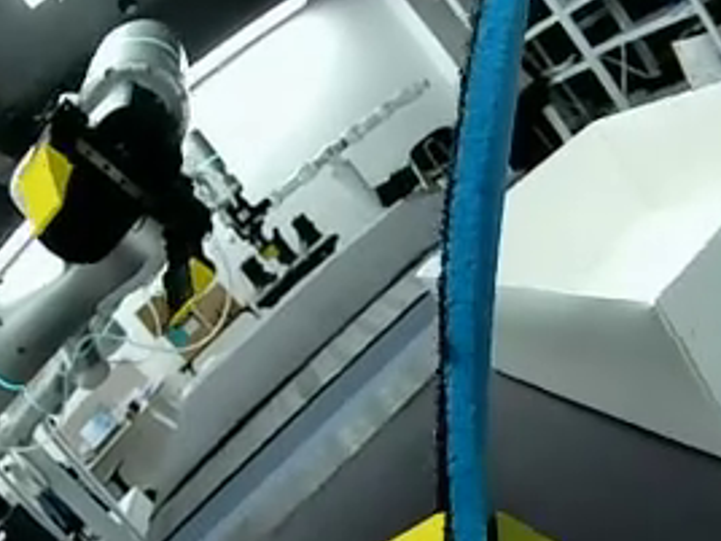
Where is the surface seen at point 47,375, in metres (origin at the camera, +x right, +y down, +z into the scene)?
(-0.978, 0.293, 1.528)

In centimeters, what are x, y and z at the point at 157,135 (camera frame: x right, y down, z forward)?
(-13.6, -8.8, 35.1)

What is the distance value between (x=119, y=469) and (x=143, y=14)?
370.3 cm

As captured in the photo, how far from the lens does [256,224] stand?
156.1 centimetres

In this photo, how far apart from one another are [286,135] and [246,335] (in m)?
1.662

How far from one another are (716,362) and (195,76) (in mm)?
4763

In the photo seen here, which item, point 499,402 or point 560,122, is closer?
point 499,402

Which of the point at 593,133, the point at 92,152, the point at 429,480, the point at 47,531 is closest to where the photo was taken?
the point at 92,152

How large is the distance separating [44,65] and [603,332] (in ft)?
15.916

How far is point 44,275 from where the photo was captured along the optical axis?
517 millimetres

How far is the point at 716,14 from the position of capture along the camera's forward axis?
2.487 meters

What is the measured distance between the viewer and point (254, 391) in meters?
1.487

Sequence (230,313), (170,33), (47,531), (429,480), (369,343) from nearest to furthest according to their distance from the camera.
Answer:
1. (170,33)
2. (429,480)
3. (369,343)
4. (47,531)
5. (230,313)

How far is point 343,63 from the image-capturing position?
4.691 meters

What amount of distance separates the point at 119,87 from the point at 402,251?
1.232 meters

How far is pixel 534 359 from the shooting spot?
1.523 ft

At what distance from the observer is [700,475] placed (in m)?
0.294

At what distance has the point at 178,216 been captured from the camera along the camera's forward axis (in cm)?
35.2

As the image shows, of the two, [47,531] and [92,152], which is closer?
[92,152]

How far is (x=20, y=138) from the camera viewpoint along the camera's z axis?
4189 millimetres

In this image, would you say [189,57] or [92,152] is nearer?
[92,152]

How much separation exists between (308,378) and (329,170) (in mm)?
3086

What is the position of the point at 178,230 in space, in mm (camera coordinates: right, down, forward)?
(-115, -26, 345)
